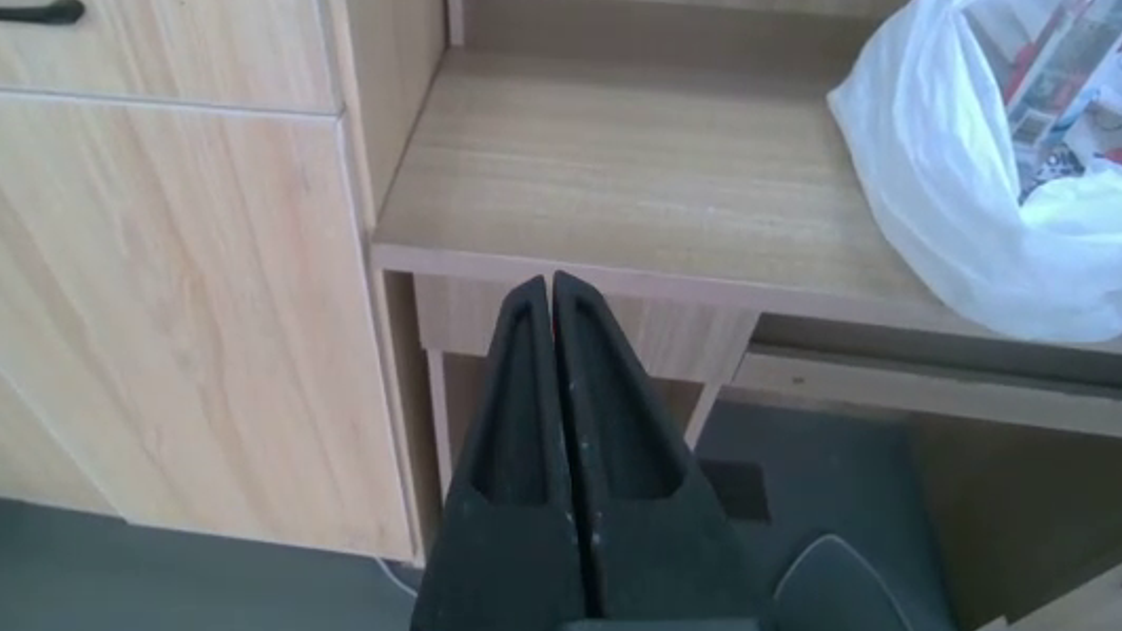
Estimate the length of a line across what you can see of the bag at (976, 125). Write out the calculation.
Actual size ≈ 31.5 cm
Edge pixels: (913, 3), (1088, 340)
Apparent size = √((1088 - 913)² + (340 - 3)²) = 380 px
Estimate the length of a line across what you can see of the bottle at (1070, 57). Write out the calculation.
Actual size ≈ 5.1 cm
Edge pixels: (1041, 37), (1096, 75)
Apparent size = √((1096 - 1041)² + (75 - 37)²) = 67 px
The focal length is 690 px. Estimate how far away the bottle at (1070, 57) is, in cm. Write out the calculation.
Depth = focal length · actual size / apparent size = 690 · 5.1 / 67 = 52.5 cm
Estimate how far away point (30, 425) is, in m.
0.847
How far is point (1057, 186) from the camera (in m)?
0.475
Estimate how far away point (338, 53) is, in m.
0.449
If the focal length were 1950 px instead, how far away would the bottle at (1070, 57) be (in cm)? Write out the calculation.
Depth = focal length · actual size / apparent size = 1950 · 5.1 / 67 = 148.4 cm
